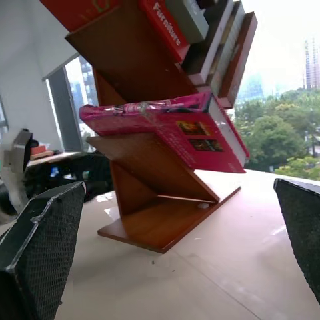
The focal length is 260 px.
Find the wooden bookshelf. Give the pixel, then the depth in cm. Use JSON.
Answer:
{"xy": [144, 161], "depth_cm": 46.8}

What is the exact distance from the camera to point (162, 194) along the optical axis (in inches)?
24.01

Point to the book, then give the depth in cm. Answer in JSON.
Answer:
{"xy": [171, 126], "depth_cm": 34.7}

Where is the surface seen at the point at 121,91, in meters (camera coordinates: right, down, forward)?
(-0.076, -0.136, 0.520)

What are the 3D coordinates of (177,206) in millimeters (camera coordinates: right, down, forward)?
(36, 97, 550)

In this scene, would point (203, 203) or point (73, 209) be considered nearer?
point (73, 209)

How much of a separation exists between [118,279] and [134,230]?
0.413ft

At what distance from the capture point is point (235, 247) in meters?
0.380

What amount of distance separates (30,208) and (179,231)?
1.281ft

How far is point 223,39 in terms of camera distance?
1.542 feet

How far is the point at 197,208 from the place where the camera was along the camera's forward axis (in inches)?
20.38

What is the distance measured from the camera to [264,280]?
0.991 feet

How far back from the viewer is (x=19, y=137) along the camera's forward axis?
347 mm

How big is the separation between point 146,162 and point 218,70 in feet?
0.673

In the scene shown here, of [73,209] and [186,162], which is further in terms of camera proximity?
[186,162]

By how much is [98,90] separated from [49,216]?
47.2 centimetres

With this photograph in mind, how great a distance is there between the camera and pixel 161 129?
363 mm

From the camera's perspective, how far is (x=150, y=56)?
16.29 inches

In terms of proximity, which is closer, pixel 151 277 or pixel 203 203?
pixel 151 277
